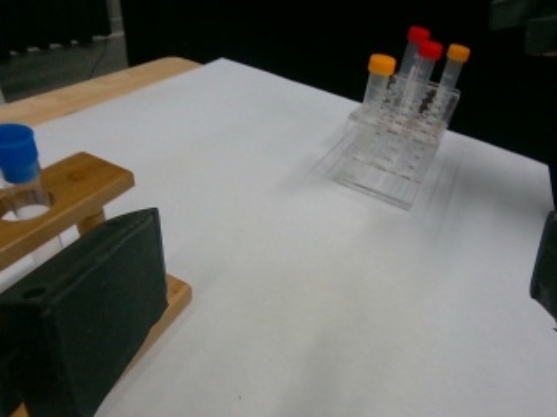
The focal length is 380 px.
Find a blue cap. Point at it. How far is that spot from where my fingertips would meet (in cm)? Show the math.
Where the fingertips would meet: pixel (344, 235), depth ≈ 11.4 cm
Blue cap: pixel (7, 138), depth ≈ 14.5 cm
Ahead = object depth − fingertip depth = 14.5 − 11.4 = 3.1 cm
Right of the fingertips ≈ -12.7 cm
Down from the fingertips ≈ -3.5 cm
Distance = √(ahead² + right² + down²) = √(3.1² + (-12.7)² + (-3.5)²) = 13.5 cm
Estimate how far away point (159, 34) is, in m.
1.38
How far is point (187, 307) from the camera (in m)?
0.24
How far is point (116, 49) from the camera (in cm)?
222.5
